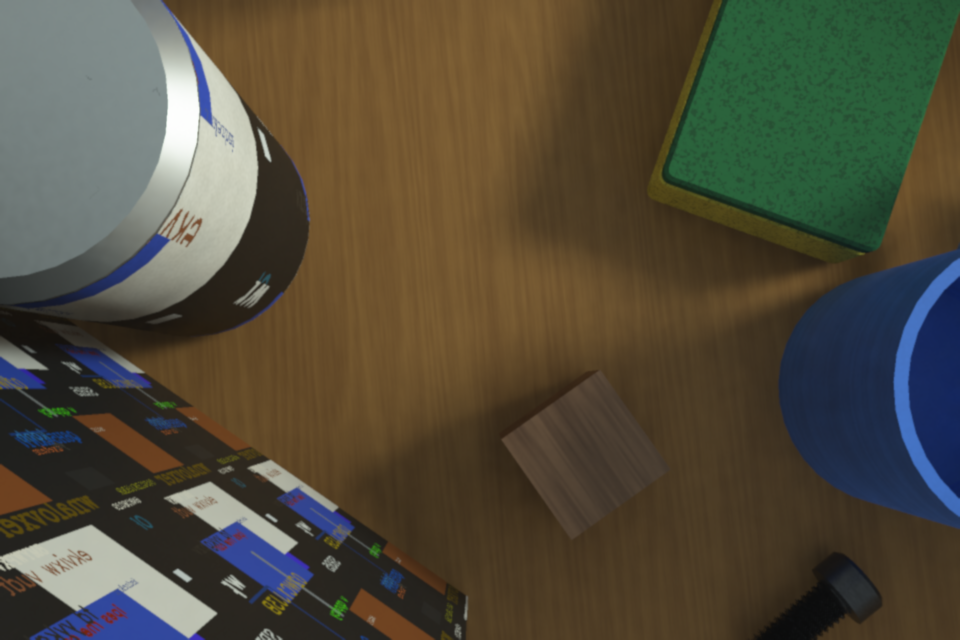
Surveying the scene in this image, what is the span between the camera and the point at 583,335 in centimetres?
28.8

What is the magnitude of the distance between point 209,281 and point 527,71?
0.406ft

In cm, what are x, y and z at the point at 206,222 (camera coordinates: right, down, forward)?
(-5.3, -1.9, 19.1)

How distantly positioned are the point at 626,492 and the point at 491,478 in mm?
46

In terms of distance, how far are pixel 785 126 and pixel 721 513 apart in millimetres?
110

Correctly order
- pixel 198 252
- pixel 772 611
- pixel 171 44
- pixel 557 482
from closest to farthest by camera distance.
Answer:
pixel 171 44, pixel 198 252, pixel 557 482, pixel 772 611

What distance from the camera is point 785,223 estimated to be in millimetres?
263

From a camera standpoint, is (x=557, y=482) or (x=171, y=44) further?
(x=557, y=482)

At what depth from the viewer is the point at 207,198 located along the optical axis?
18.6cm

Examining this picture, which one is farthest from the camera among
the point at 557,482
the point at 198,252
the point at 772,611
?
the point at 772,611

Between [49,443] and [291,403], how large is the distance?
11.3 cm

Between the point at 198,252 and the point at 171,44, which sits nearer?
the point at 171,44

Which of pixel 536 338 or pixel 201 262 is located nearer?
pixel 201 262

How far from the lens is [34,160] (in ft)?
0.550

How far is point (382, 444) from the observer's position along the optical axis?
286mm

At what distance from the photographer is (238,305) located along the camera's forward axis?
0.255 meters

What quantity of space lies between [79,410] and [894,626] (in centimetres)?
22.6

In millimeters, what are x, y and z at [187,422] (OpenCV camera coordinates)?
(-77, 27, 261)

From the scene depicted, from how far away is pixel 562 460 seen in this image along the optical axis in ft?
0.835

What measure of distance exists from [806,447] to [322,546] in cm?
13.6

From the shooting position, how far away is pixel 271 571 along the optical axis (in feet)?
0.617

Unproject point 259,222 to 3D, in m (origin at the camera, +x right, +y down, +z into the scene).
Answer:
(-0.050, -0.022, 0.226)

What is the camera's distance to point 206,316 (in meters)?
0.246
